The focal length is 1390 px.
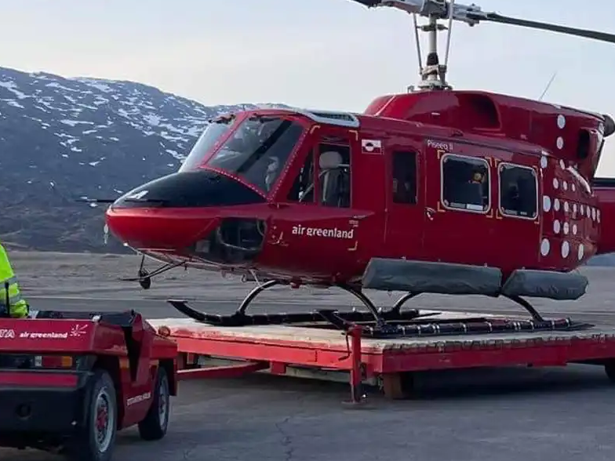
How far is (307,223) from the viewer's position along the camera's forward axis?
46.6ft

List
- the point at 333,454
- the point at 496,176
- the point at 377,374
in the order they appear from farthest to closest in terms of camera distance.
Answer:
the point at 496,176
the point at 377,374
the point at 333,454

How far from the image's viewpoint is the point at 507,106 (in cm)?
1634

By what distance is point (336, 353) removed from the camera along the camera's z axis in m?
13.5

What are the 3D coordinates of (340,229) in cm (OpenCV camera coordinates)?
(35, -1, 1443)

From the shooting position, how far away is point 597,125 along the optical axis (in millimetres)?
17545

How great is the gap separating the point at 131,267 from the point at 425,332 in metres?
55.6

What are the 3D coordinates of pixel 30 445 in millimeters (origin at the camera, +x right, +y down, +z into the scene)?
(-1890, 1495, 9906)

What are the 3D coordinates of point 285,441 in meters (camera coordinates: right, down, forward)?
(-0.16, 1.67, 11.05)

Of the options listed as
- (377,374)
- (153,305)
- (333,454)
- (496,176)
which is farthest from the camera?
(153,305)

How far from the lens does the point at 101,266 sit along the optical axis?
231 feet

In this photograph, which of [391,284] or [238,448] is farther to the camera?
[391,284]

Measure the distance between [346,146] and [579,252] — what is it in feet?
13.9

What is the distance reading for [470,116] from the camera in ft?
53.2

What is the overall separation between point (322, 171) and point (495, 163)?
2.41m

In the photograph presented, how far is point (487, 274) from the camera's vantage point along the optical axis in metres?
15.9

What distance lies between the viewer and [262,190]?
14030mm

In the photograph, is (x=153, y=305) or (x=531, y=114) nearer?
(x=531, y=114)

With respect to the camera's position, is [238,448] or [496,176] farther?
[496,176]

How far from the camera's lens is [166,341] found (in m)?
12.2

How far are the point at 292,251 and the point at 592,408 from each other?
134 inches

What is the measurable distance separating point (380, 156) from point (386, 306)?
18.0 meters

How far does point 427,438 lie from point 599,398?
3863 millimetres
